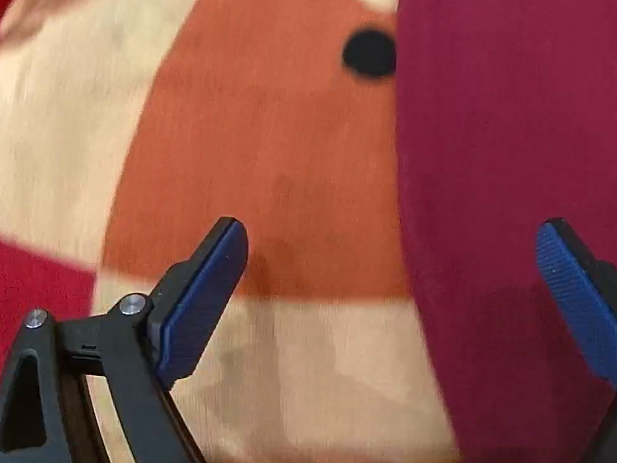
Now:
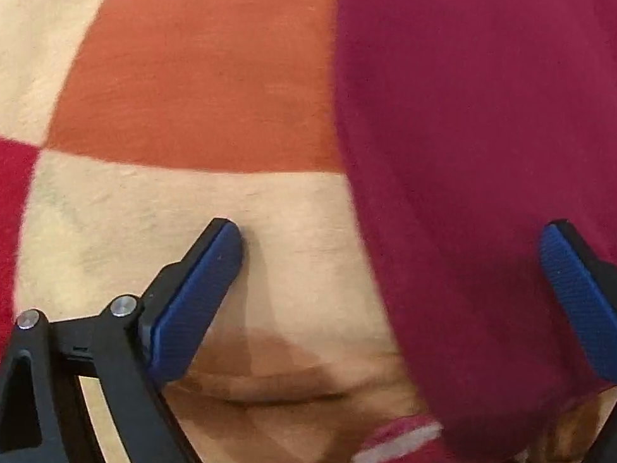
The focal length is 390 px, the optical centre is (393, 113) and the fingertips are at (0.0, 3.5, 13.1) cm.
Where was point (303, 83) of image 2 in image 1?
[365, 205]
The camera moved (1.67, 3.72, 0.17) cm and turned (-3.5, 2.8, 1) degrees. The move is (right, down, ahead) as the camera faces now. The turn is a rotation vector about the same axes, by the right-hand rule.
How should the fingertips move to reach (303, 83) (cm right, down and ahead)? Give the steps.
Same point in image 1: (365, 205)
Lens distortion: small
Corrected for the turn = (365, 205) rotated by (3.5, -2.8, -1) degrees = (348, 181)
Disparity in y = 181 - 83 = 98 px
Pixels from centre = 181 - 113 = 68 px
Depth = (focal length × move down - pixels from centre × move ahead) / disparity = (390 × 3.72 - 68 × 0.17) / 98 = (1450.8 - 11.56) / 98 = 1439.24 / 98 = 14.7 cm
Right of the camera = (x - centre x) × depth / focal length = (303 - 393) × 14.7 / 390 = -3.4 cm
Down from the camera = (y - centre y) × depth / focal length = (83 - 113) × 14.7 / 390 = -1.1 cm
From the fingertips = (right, down, depth) - fingertips = (-3.4, -1.1, 14.7) - (0.0, 3.5, 13.1) = (-3.4, -4.6, 1.6) cm
Between the fingers? no
